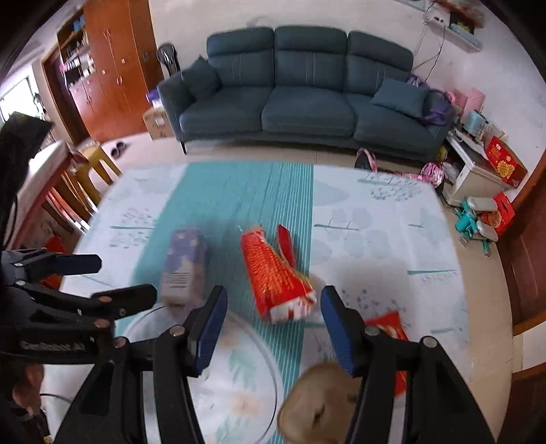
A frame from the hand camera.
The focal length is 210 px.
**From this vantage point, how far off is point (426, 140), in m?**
I'd say 1.009 meters.

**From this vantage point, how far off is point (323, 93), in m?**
I'd say 1.229 meters.

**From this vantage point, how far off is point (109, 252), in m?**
I'd say 0.248 meters.

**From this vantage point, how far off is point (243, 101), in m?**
I'd say 1.186 meters.

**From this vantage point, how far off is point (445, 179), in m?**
I'd say 1.113 meters.

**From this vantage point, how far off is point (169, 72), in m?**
I'd say 1.499 meters.

